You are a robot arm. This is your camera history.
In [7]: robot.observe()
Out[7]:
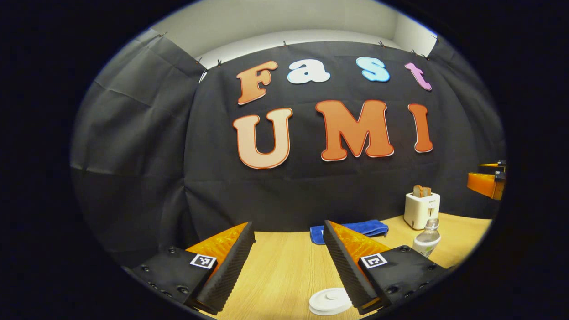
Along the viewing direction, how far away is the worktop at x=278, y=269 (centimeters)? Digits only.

35.1

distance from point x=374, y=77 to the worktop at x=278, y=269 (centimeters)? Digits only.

110.2

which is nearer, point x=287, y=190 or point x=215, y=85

point x=287, y=190

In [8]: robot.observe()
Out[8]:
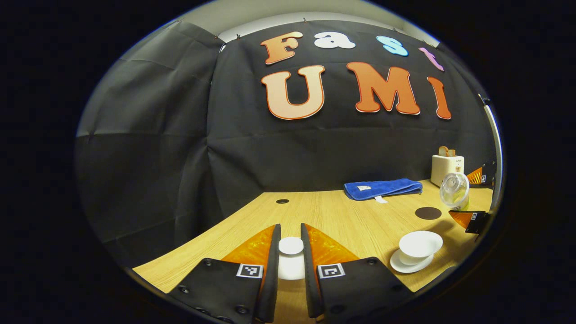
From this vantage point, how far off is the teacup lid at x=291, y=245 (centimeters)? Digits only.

10.3

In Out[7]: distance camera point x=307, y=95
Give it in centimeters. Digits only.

67.4

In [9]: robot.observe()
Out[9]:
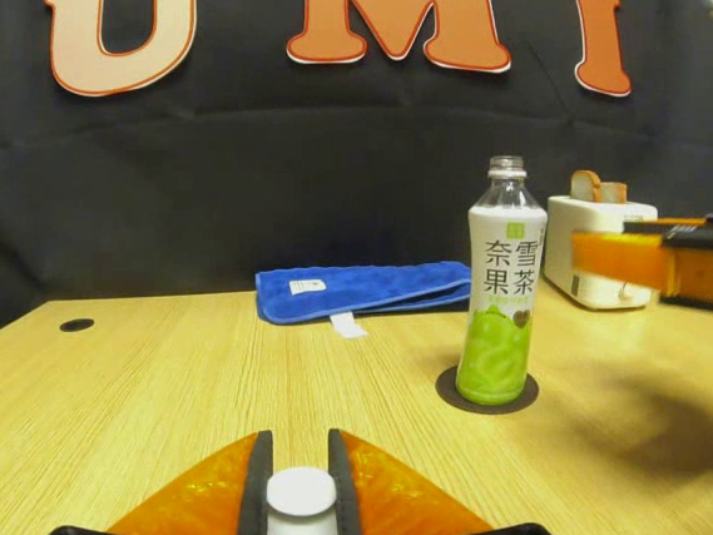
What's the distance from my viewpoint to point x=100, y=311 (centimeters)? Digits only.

58.1

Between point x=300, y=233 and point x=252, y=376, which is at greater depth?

point x=300, y=233

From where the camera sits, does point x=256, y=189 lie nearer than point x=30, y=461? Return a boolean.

false

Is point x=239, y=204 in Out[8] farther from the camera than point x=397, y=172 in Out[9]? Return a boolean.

true

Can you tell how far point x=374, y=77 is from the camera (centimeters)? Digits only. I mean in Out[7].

58.1

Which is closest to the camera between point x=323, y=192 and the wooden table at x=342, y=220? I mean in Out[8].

wooden table at x=342, y=220

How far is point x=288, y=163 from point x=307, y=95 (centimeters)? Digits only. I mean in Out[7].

40.6

